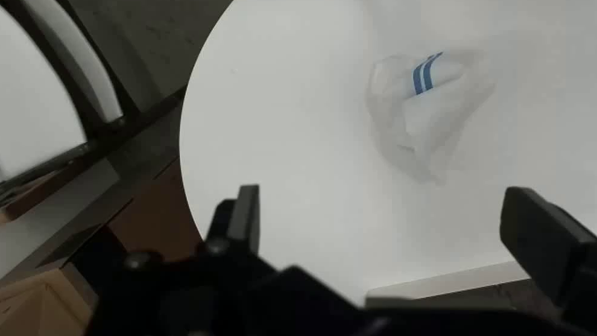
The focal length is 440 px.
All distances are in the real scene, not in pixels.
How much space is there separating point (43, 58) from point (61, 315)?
62.5 centimetres

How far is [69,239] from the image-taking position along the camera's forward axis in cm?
127.1

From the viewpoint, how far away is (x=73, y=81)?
117.9 cm

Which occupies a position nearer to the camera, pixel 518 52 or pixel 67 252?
pixel 518 52

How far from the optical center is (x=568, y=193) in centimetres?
68.3

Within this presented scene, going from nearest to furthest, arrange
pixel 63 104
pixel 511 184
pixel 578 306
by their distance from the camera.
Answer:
pixel 578 306 → pixel 511 184 → pixel 63 104

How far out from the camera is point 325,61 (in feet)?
2.25

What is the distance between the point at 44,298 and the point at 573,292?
1.24 meters

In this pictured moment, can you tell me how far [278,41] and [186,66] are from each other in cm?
92.6

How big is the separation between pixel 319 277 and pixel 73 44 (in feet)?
2.92

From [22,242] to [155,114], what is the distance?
0.56 m

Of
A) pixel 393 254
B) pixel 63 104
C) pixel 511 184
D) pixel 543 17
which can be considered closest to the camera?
pixel 543 17

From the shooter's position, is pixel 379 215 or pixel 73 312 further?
pixel 73 312

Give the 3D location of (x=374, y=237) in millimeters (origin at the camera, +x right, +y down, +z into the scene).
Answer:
(138, 126, 814)

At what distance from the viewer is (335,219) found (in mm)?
817

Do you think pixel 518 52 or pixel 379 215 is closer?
pixel 518 52

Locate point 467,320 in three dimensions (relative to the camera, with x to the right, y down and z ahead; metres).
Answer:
(0.036, 0.032, 0.095)

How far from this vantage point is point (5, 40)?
3.398ft

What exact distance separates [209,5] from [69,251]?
846 millimetres

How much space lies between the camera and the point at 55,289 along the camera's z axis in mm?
1099

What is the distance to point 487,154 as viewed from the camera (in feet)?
2.25

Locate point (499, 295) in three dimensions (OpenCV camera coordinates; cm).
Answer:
(32.1, 20.4, 72.0)

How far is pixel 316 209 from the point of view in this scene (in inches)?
32.19
